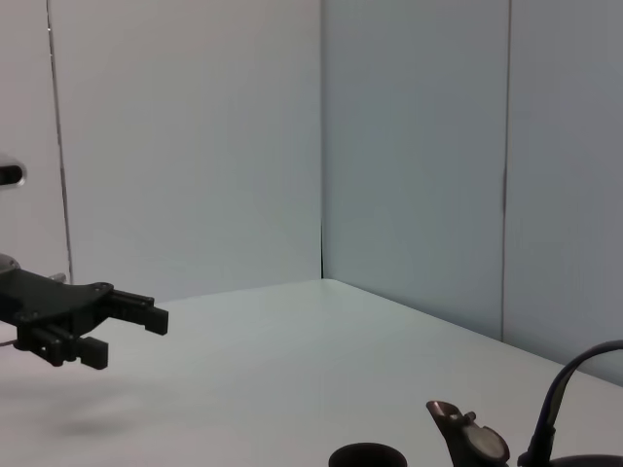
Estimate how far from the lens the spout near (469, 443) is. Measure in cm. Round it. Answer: 29
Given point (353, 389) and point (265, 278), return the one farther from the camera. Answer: point (265, 278)
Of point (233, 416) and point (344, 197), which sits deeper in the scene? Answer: point (344, 197)
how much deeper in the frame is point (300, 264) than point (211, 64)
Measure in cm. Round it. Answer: 14
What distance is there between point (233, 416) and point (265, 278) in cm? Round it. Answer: 47
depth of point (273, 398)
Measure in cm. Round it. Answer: 55
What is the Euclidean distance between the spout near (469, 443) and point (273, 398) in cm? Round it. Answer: 29
